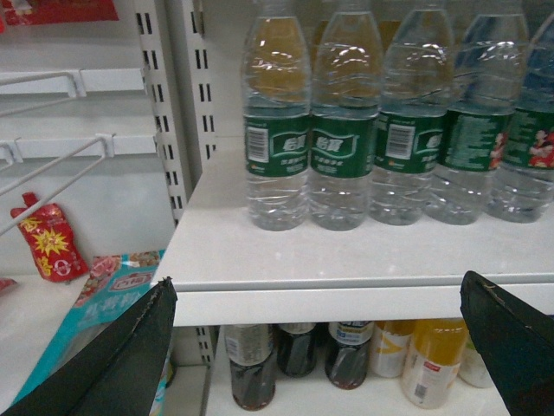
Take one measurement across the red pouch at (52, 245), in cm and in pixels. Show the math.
True span ≈ 8.6 cm
Endpoints: (32, 254), (73, 236)
Span in the image = √((73 - 32)² + (254 - 236)²) = 45 px
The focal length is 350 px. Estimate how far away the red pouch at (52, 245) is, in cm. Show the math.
Distance from the camera = focal length × true span / span in the image = 350 × 8.6 / 45 = 66.9 cm
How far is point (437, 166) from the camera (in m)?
0.35
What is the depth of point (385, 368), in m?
0.52
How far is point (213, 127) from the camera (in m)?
0.57
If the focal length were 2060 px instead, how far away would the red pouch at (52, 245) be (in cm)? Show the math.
Distance from the camera = focal length × true span / span in the image = 2060 × 8.6 / 45 = 393.7 cm
